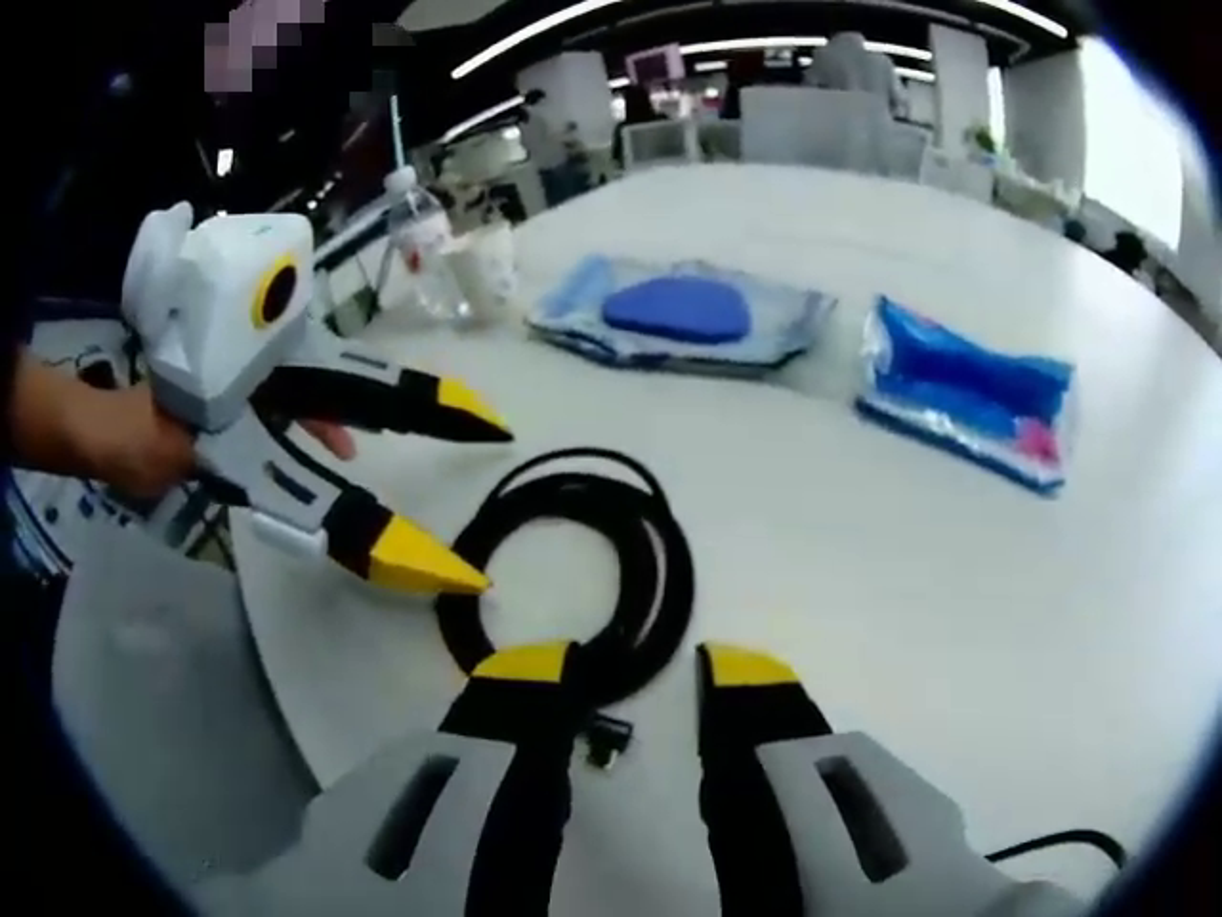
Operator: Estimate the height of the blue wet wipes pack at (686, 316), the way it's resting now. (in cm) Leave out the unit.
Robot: 2.1
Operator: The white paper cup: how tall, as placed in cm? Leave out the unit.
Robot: 8.0
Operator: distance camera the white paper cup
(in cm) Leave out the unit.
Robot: 28.9
